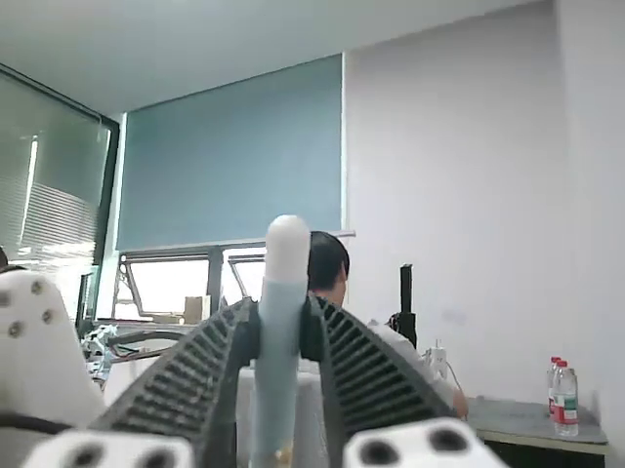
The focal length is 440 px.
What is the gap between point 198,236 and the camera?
2522mm

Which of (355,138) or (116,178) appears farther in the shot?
(116,178)

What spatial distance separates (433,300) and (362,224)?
462mm

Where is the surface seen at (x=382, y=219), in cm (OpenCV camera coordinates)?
(34.3, -5.2, 199.0)

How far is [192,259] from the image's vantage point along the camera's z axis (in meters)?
2.519

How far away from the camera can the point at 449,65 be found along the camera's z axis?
1.975 metres

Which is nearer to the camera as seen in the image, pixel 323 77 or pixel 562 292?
pixel 562 292

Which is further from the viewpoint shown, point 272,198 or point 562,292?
point 272,198

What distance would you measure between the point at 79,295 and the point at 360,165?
1854 millimetres

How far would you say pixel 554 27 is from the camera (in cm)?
178.5

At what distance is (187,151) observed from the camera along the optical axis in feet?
8.818

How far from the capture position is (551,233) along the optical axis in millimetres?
1649

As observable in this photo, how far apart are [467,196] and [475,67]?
1.884ft

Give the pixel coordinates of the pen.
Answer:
(282, 253)

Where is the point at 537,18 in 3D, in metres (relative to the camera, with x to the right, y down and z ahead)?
(0.954, -0.881, 1.826)

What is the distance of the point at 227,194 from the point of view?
8.107 feet

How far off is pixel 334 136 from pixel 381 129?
242 millimetres

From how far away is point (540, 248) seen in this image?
5.441 feet
